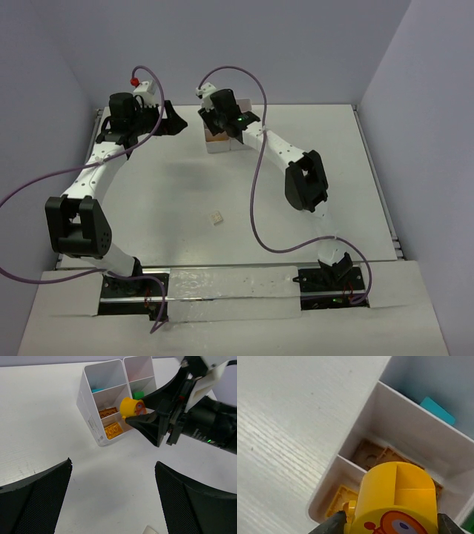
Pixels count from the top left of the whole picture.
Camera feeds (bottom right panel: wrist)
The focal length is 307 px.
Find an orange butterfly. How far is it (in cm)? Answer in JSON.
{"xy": [395, 508], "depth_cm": 12.1}
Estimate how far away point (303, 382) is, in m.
0.296
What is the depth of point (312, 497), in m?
0.212
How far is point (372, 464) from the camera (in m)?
0.285
